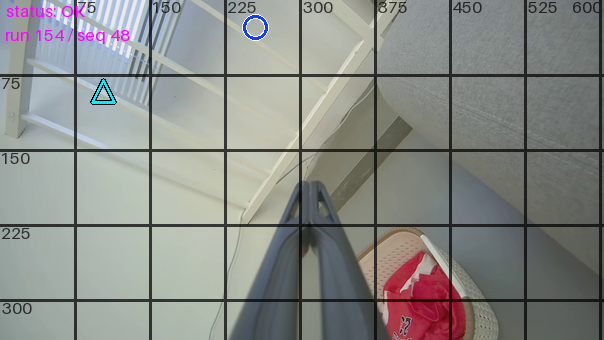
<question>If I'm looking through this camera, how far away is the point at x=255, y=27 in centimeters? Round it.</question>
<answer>86 cm, roughly.</answer>
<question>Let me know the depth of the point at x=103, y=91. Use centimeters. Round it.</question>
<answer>The point at x=103, y=91 sits about 73 cm away.</answer>
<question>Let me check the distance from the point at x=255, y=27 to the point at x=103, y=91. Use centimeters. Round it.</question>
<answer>They're about 57 cm apart.</answer>
